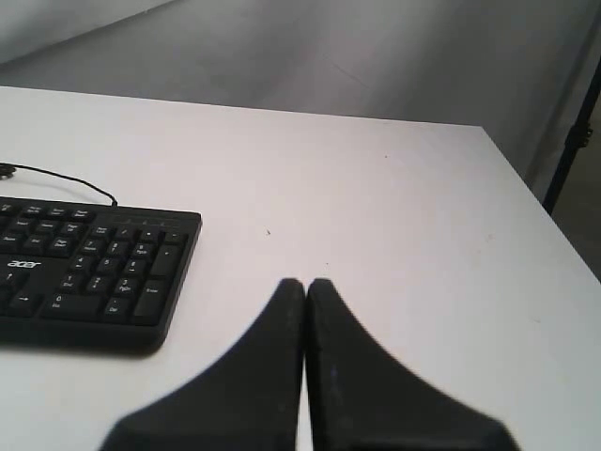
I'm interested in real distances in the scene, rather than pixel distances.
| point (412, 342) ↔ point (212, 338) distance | 144 millimetres |
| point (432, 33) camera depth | 870 millimetres |
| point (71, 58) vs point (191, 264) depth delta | 474 millimetres |
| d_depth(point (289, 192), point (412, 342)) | 158 millimetres |
